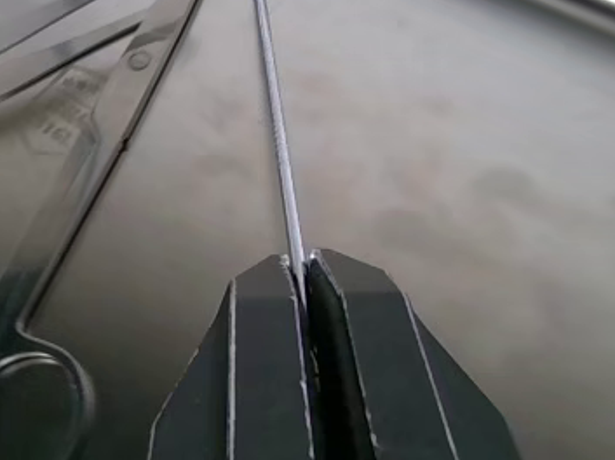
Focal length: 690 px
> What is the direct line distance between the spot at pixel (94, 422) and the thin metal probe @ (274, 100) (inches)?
2.6 in
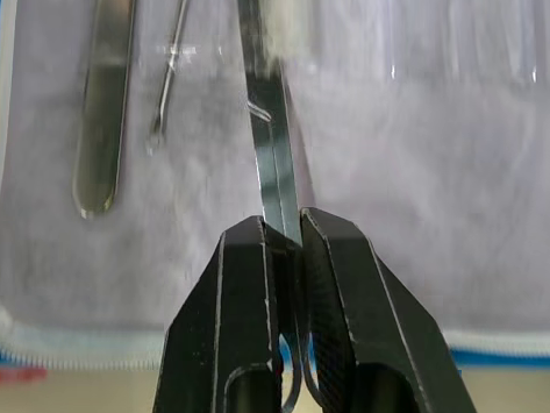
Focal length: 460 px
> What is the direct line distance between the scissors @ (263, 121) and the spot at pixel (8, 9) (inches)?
2.9 in
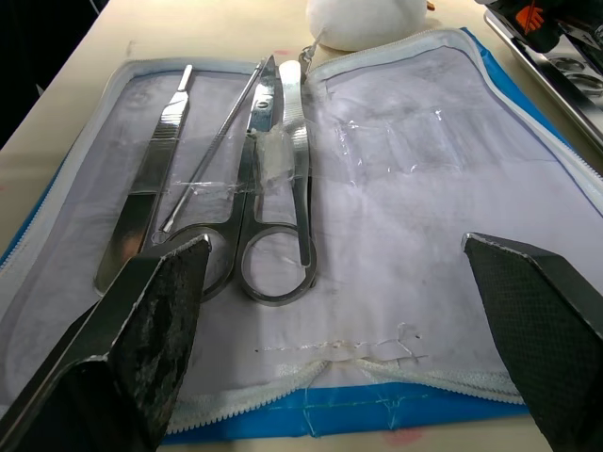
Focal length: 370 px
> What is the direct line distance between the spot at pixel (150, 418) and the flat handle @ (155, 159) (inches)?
3.4 in
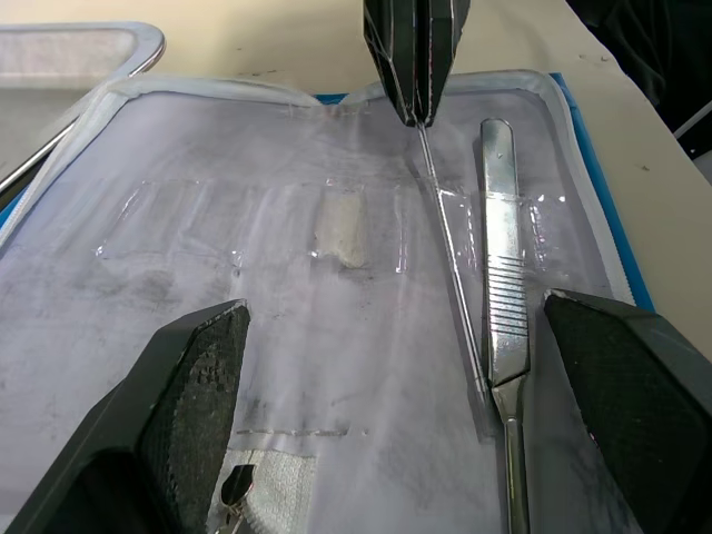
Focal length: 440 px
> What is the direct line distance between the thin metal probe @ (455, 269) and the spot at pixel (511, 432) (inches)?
1.6 in
